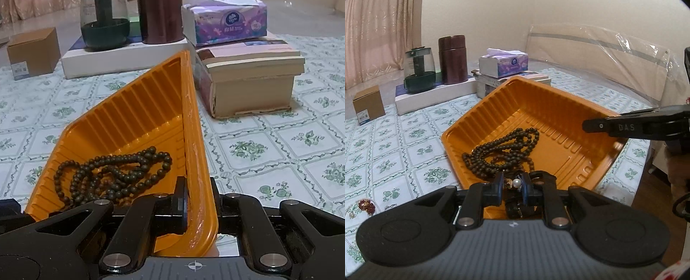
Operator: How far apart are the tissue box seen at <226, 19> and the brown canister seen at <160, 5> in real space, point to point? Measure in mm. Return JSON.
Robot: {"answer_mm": 234}
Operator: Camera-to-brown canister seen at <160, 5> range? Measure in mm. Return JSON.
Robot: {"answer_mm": 560}
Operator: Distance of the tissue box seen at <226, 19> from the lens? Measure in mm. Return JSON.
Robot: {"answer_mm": 394}
